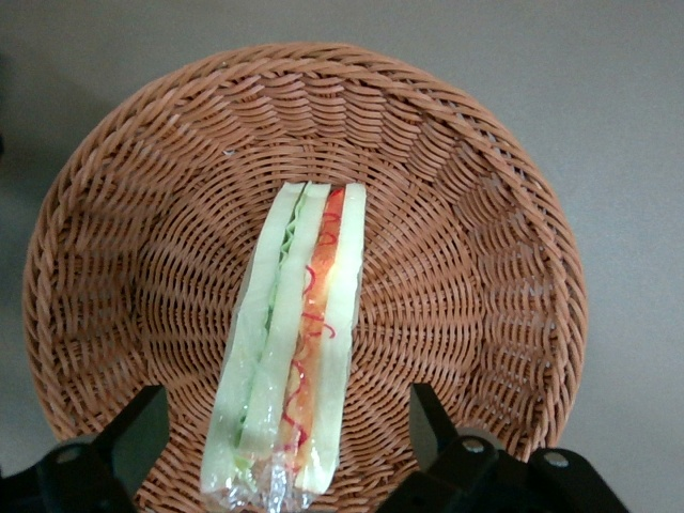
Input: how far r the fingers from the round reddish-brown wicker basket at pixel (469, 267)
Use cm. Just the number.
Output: 12.8
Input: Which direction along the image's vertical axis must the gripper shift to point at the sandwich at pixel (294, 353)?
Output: up
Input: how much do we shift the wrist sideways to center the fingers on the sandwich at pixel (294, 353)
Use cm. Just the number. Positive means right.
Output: -0.8
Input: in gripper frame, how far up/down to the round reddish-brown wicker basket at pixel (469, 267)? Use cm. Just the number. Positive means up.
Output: 3.5
